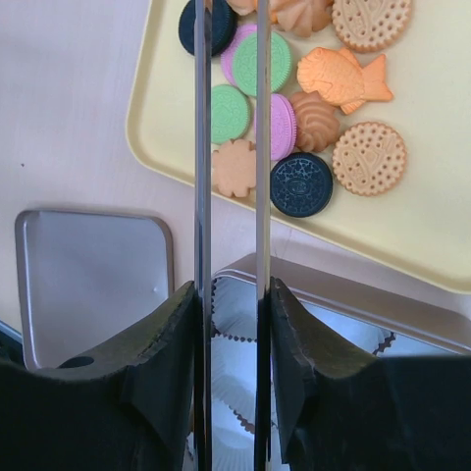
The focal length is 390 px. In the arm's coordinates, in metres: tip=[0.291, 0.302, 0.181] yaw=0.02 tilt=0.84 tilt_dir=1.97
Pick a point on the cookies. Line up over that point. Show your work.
Cookies: pixel (369, 157)
Where the gripper would land: (321, 241)
Error right in the picture: about 0.035 m
Error up in the picture: about 0.060 m
Picture right, in the arm's axes = (cos(yaw), sin(yaw)) = (cos(0.02), sin(0.02)) = (1.000, 0.020)
Picture up, in the arm's axes = (-sin(yaw), cos(yaw)) = (-0.020, 1.000)
Move = error right * picture right + error up * picture up = 0.035 * (1.000, 0.020) + 0.060 * (-0.020, 1.000) = (0.034, 0.061) m
New position = tip + move = (0.291, 0.302) + (0.034, 0.061) = (0.325, 0.363) m
Distance to move = sqrt(0.034^2 + 0.061^2) = 0.070 m
Lined up already (within 0.02 m)? 0.070 >= 0.02, so no
